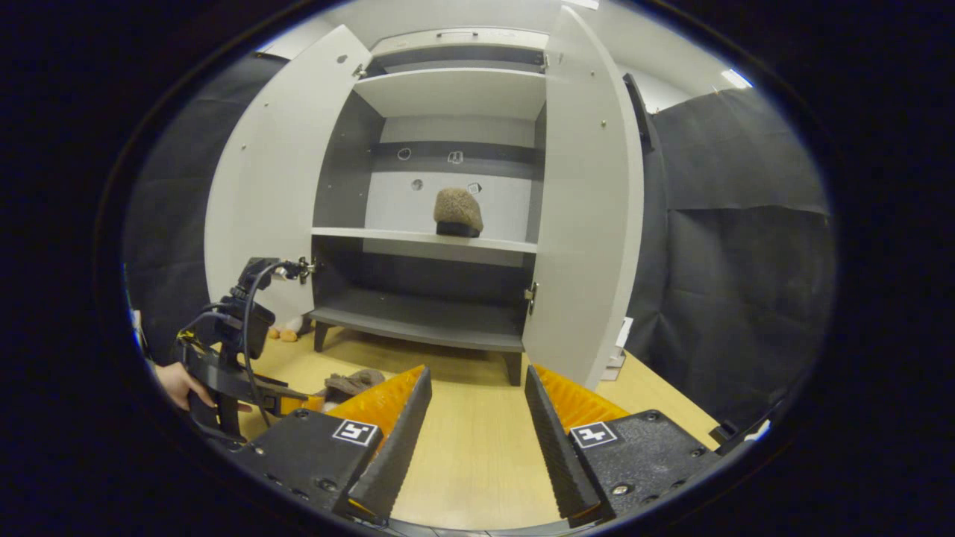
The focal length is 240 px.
Prompt: what depth is the brown fuzzy shoe near <459, 221> at
Response: approximately 13.6 in

Prompt: Tell me the width of the brown fuzzy shoe near <459, 221> in the real world.
Response: approximately 2.8 in

